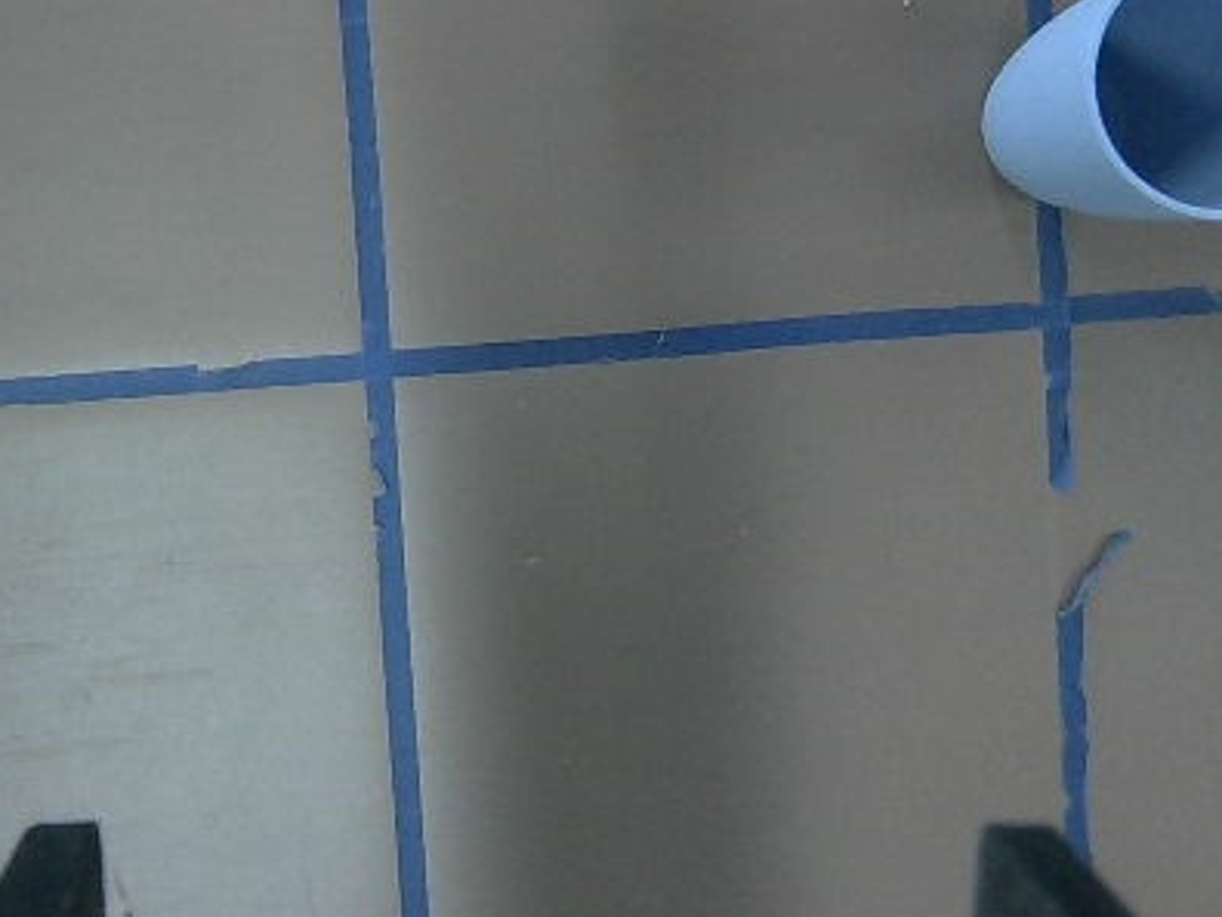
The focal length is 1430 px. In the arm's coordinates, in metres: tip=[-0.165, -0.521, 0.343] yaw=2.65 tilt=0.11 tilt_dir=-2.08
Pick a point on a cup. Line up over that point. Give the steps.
Cup: pixel (1195, 91)
Going straight down, the gripper lands at: (461, 507)
Error right in the picture ≈ 0.242 m
Error up in the picture ≈ 0.137 m
Picture right, in the arm's axes = (cos(yaw), sin(yaw)) = (cos(2.65), sin(2.65)) = (-0.882, 0.472)
Picture up, in the arm's axes = (-sin(yaw), cos(yaw)) = (-0.472, -0.882)
Move = error right * picture right + error up * picture up = 0.242 * (-0.882, 0.472) + 0.137 * (-0.472, -0.882) = (-0.278, -0.007) m
New position = tip + move = (-0.165, -0.521) + (-0.278, -0.007) = (-0.443, -0.528) m
Length of the move = sqrt((-0.278)^2 + (-0.007)^2) = 0.278 m
Lined up already (within 0.02 m)? 0.278 >= 0.02, so no
